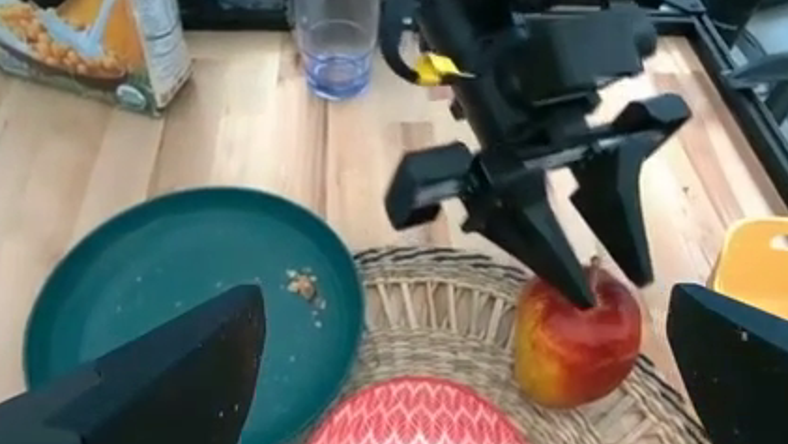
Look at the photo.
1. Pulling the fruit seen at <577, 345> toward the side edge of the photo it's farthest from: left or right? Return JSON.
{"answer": "left"}
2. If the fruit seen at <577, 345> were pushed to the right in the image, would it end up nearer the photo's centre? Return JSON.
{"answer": "no"}
